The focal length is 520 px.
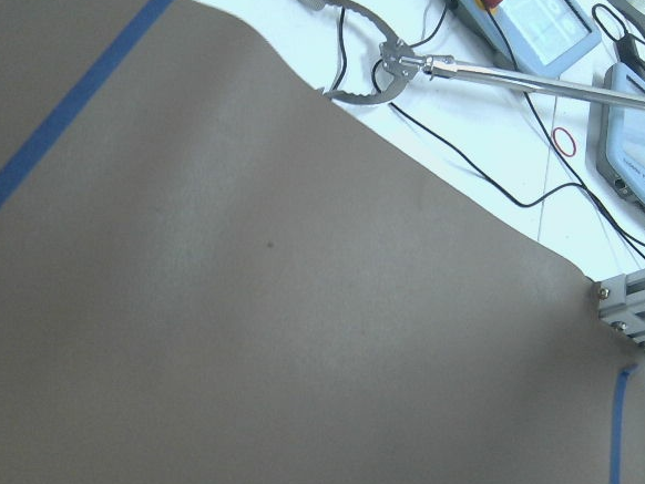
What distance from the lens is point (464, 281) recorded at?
0.341 metres

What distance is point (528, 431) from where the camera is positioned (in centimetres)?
31.7

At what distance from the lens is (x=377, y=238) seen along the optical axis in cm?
31.9

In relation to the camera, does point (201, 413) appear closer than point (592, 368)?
Yes

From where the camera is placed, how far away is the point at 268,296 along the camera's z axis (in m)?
0.271

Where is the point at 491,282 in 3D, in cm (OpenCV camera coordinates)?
(11.6, 2.8, 35.2)

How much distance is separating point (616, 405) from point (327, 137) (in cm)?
27.9

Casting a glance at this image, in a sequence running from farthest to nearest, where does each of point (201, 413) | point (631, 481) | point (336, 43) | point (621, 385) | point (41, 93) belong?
point (336, 43), point (621, 385), point (631, 481), point (41, 93), point (201, 413)

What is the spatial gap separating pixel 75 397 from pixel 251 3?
0.402 meters

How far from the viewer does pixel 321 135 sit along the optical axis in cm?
32.9

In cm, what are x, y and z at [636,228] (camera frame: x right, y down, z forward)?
(40.6, -1.7, 66.3)

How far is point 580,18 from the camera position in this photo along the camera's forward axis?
2.386ft

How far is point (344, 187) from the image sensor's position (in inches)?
12.67

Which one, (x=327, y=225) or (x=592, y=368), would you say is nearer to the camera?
(x=327, y=225)

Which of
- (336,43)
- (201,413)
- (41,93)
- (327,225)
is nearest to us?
(201,413)

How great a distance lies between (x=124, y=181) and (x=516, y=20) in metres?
0.573

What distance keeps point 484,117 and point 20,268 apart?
0.517 m

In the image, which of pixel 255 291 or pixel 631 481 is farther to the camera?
pixel 631 481

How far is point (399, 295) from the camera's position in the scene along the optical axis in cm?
31.2

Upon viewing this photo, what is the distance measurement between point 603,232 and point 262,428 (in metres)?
0.543

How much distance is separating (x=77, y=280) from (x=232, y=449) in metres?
0.103

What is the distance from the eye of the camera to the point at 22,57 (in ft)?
0.840

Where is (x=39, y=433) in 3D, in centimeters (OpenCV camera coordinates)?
(-11.2, 7.6, 20.3)
